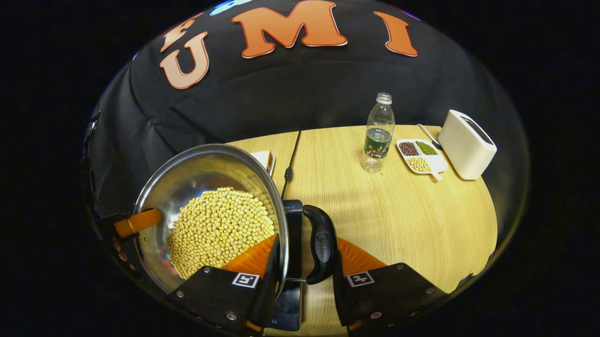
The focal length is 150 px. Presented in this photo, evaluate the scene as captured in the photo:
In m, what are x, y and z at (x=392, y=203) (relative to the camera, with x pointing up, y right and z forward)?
(-0.092, 0.234, 0.329)

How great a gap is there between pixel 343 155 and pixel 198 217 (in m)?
0.46

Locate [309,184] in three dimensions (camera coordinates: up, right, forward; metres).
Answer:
(-0.041, 0.024, 0.440)

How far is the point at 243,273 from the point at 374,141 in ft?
1.22

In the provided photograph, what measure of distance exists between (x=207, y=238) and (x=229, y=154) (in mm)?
151

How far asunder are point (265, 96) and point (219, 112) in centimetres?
25.0

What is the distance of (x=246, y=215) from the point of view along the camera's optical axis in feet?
0.64

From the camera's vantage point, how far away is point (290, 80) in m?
0.49

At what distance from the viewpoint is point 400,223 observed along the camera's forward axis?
28.5cm

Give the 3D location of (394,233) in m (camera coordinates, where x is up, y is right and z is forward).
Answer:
(-0.163, 0.217, 0.272)

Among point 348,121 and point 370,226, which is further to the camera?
point 348,121

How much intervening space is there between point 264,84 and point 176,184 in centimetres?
52.7

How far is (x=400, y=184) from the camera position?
0.36 m

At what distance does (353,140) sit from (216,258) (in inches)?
22.49

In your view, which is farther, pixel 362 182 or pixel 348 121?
pixel 348 121

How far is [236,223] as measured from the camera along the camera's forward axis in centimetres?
19.0

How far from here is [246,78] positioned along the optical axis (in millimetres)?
466

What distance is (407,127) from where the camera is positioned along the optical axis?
52.6cm

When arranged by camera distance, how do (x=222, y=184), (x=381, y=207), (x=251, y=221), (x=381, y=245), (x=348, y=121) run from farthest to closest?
(x=348, y=121) > (x=381, y=207) > (x=381, y=245) > (x=222, y=184) > (x=251, y=221)

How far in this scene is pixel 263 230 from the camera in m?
0.18

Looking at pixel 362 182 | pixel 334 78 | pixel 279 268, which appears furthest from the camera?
pixel 334 78

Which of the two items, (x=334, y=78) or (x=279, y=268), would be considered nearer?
(x=279, y=268)

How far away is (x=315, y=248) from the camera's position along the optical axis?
4.22 inches
